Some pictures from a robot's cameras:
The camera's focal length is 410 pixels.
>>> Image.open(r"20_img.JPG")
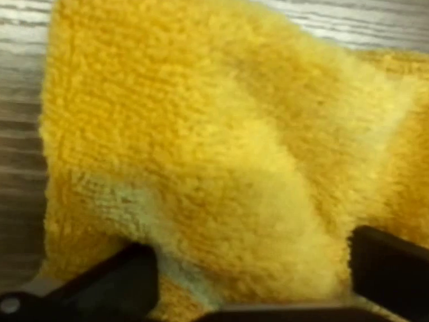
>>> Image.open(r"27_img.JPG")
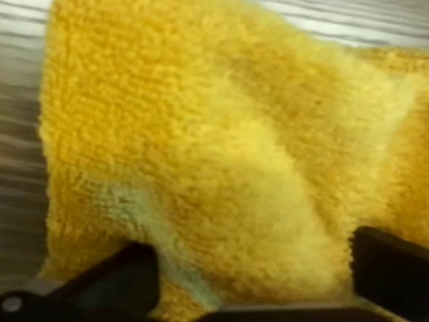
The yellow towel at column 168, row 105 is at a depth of 11.7 cm.
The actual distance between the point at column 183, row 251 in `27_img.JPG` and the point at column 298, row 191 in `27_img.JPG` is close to 4.1 cm.
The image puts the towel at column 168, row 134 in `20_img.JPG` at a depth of 11.5 cm.
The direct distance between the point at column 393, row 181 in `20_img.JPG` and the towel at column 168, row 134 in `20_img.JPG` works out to 7.5 cm.
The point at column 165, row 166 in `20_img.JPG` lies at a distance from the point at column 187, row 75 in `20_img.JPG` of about 2.6 cm.
